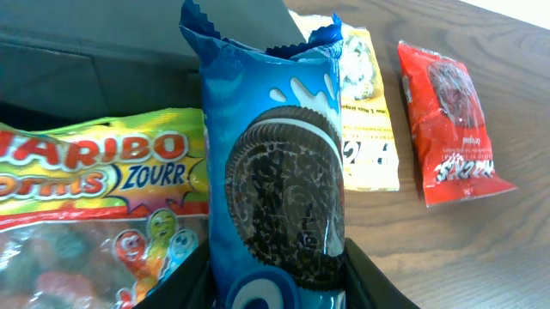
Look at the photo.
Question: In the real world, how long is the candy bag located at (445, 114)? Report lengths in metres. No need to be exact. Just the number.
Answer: 0.16

